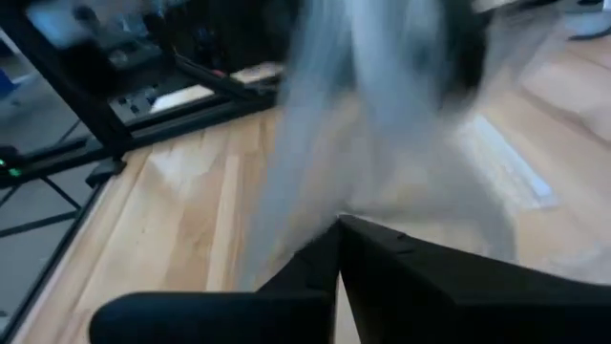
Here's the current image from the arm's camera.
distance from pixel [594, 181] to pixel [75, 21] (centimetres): 33
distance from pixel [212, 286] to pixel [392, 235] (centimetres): 22
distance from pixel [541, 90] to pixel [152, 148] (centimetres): 51
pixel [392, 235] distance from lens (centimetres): 8
